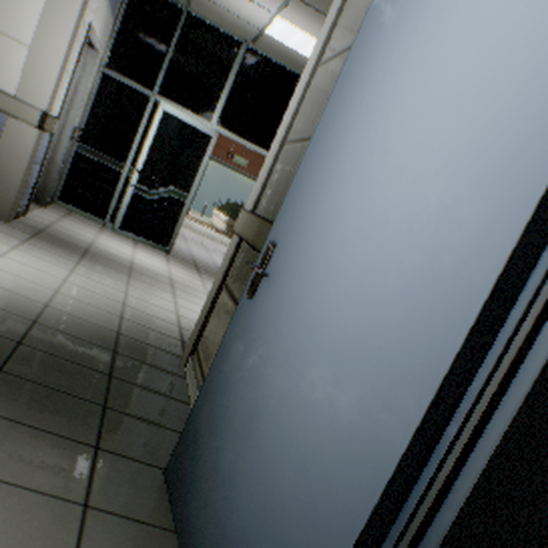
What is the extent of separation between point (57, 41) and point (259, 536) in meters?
6.15

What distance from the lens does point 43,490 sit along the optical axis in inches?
83.9

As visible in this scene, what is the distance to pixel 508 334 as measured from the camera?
1.14 m

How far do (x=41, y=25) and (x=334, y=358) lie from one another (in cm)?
605

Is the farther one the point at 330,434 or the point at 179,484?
the point at 179,484

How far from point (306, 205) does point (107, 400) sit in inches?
63.4

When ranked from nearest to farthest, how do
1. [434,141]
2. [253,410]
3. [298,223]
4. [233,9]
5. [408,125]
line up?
[434,141] < [408,125] < [253,410] < [298,223] < [233,9]

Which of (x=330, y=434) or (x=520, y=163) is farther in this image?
(x=330, y=434)

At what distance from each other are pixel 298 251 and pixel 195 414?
0.81m

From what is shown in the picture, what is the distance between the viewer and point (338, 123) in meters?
2.28

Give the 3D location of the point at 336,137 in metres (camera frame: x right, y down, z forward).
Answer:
(0.21, -0.42, 2.24)

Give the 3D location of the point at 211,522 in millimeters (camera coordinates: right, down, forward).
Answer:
(-194, 775, 1890)

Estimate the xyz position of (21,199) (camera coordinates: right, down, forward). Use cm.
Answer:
(-262, -70, 708)

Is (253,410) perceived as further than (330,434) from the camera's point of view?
Yes

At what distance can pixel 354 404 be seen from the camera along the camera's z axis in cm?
141

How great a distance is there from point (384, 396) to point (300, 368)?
1.55ft

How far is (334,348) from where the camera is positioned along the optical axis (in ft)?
5.31

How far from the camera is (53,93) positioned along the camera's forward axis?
6.79 meters

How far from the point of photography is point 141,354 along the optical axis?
4.31 m

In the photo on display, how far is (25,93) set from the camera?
6692 millimetres

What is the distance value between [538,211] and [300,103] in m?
3.31

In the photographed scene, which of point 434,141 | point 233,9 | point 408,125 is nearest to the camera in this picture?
point 434,141

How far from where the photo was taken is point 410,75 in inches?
74.0
